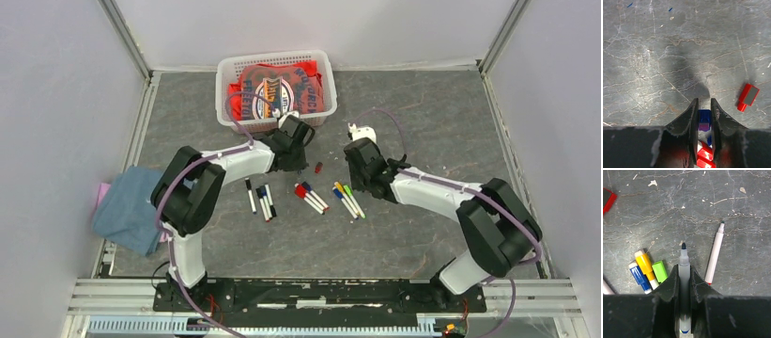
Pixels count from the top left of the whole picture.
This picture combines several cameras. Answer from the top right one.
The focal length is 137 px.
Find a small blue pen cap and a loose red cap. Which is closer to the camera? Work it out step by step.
Small blue pen cap: pixel (704, 119), depth ≈ 12.5 cm
Loose red cap: pixel (748, 96), depth ≈ 15.7 cm
Compare the depths: 12.5 < 15.7
Closer to the camera: small blue pen cap
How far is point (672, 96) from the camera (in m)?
0.149
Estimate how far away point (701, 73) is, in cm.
14.9
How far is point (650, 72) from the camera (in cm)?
13.7
